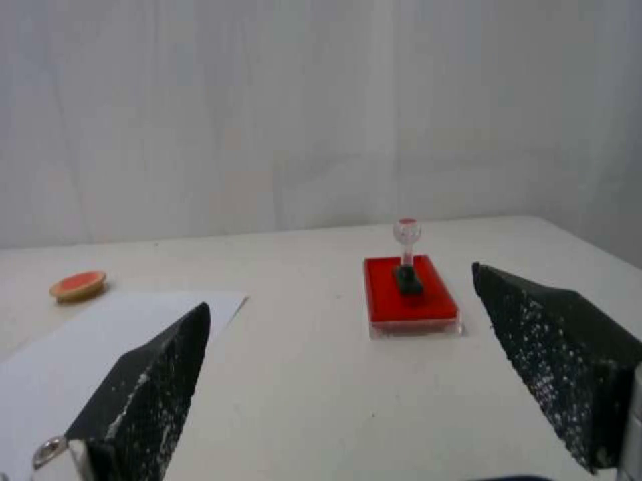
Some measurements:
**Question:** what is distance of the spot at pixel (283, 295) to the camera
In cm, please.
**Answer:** 41.3

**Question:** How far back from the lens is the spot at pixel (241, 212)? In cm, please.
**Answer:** 63.9

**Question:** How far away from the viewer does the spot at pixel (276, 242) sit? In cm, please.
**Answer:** 58.5

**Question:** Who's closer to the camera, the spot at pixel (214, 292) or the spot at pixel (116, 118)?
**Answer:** spot at pixel (214, 292)

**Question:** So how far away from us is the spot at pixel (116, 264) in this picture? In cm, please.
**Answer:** 54.8

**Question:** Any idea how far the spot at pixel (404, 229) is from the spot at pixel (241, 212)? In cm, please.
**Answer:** 38.6

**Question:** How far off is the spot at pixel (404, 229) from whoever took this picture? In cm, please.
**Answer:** 34.2

